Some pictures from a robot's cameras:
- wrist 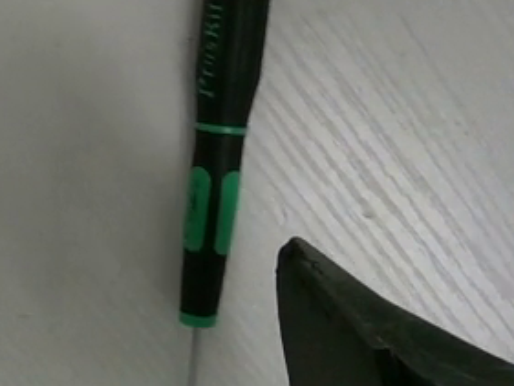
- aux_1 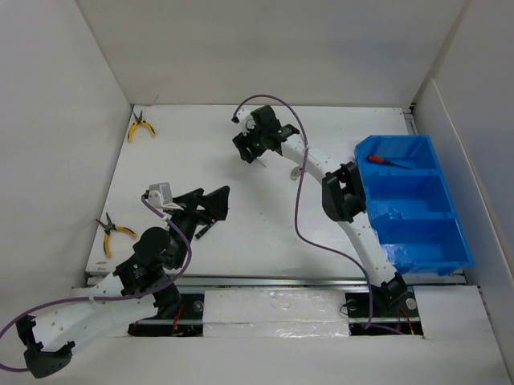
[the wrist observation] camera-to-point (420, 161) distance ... 190 mm
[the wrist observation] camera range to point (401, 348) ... 90 mm
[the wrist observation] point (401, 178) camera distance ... 190 mm
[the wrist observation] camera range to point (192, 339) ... 188 mm
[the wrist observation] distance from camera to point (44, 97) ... 176 mm
